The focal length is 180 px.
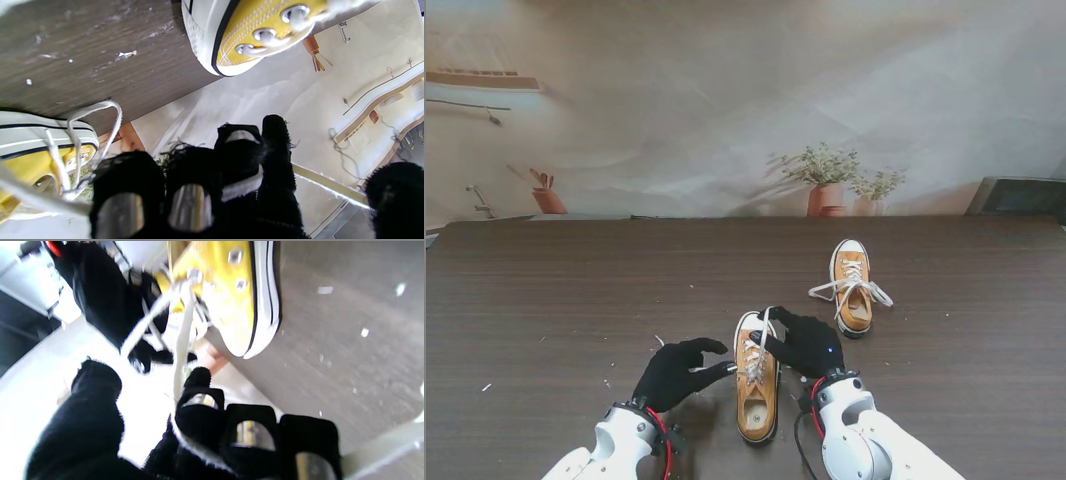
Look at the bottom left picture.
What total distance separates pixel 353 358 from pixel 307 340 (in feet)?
0.146

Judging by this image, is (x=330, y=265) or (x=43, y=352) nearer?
(x=330, y=265)

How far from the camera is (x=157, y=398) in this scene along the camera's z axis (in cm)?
61.9

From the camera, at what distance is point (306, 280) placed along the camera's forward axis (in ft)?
0.435

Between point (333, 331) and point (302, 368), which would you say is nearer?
point (333, 331)

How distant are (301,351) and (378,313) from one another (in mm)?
101

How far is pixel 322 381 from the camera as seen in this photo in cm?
21.0

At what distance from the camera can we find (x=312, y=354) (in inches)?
7.58

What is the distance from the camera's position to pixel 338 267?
0.106 meters

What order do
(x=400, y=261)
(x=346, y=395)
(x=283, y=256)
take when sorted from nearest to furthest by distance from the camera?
1. (x=400, y=261)
2. (x=283, y=256)
3. (x=346, y=395)

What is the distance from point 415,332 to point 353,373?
0.071 meters

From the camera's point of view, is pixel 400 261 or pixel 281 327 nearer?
pixel 400 261

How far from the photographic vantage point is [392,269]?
0.086 metres

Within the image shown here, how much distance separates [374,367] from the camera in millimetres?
135

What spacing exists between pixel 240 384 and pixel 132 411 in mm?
380

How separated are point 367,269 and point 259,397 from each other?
46.2cm

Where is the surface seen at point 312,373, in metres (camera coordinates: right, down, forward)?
(0.129, 0.004, 0.218)

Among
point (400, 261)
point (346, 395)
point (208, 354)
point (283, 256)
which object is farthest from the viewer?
point (208, 354)

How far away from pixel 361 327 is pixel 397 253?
0.174ft

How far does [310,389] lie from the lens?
9.86 inches

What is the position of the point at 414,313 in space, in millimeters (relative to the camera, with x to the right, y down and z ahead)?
(107, -29, 90)

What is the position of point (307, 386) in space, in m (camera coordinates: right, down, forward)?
(0.144, 0.024, 0.253)

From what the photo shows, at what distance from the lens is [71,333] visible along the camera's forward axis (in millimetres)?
836
